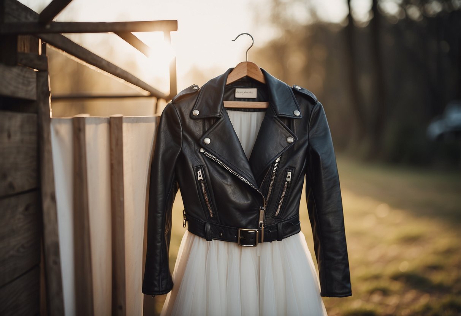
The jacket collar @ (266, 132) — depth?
1.29 m
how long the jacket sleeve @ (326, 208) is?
0.60 m
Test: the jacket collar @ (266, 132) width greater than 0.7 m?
no
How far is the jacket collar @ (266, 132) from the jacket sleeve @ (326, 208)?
0.30 m
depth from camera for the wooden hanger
1.34 m
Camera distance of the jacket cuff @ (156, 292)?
1.26 m
